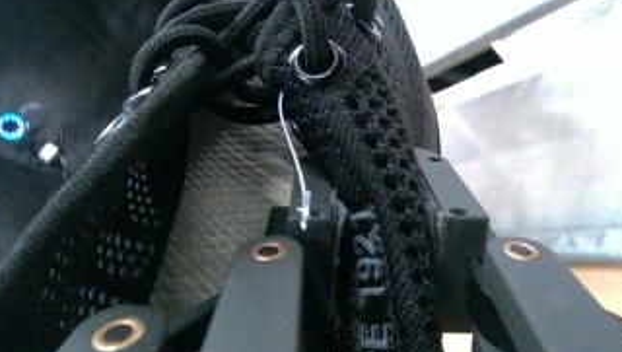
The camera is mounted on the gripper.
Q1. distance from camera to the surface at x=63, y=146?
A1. 1227 mm

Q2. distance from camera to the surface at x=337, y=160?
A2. 86 mm

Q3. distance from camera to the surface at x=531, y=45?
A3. 514 mm

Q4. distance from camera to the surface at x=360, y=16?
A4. 89 mm

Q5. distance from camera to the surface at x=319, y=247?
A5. 80 mm

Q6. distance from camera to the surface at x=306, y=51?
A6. 84 mm

